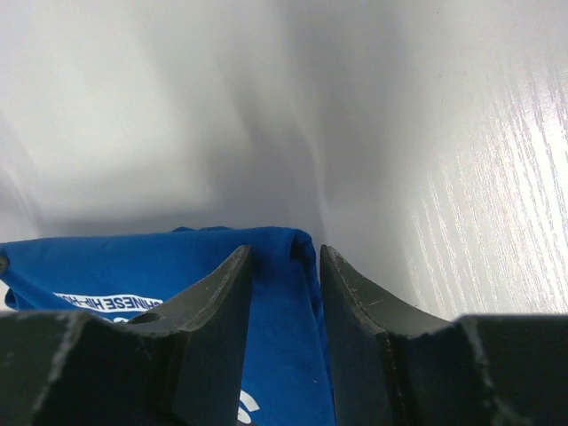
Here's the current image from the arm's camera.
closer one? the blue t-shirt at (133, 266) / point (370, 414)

point (370, 414)

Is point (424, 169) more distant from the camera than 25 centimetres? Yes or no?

no

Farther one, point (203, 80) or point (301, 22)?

point (203, 80)

